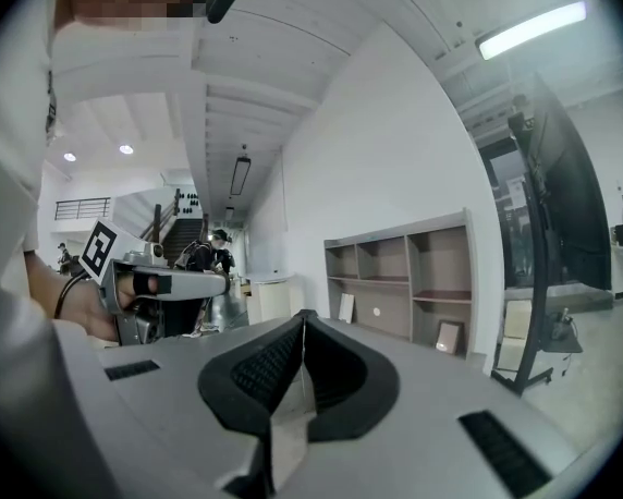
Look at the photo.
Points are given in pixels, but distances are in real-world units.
The straight-line distance between the point at (342, 251) and the point at (272, 282) is 75 centimetres.
The depth of the point at (235, 182) is 246 centimetres.
The point at (319, 123) sits 137 centimetres from the camera.
Straight-line distance, the point at (235, 182) to the point at (319, 123): 174 centimetres.
Measured in 3D, the distance from the point at (301, 177) to the point at (365, 112) is 99 centimetres.
Relative to the camera, the point at (342, 251) sits at a depth of 121 centimetres.
Seen from the camera, the point at (301, 177) lies at a depth of 174 centimetres.
